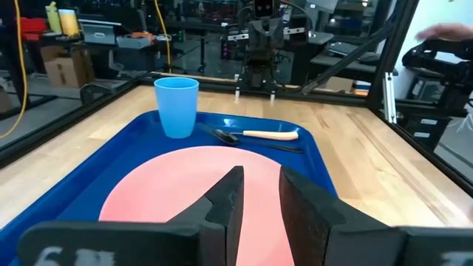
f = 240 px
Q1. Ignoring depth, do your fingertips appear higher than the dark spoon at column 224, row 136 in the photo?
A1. No.

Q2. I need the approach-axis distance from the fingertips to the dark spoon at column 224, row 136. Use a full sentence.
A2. Measured along the approach axis, the fingertips are short of the dark spoon at column 224, row 136 by 344 millimeters.

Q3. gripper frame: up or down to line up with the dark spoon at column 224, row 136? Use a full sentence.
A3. In the gripper's own frame, pointing straight at the dark spoon at column 224, row 136 requires the gripper to move down.

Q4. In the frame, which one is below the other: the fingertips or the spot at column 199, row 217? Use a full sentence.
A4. The spot at column 199, row 217 appears below the fingertips in the frame.

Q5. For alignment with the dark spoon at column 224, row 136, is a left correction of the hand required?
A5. Yes

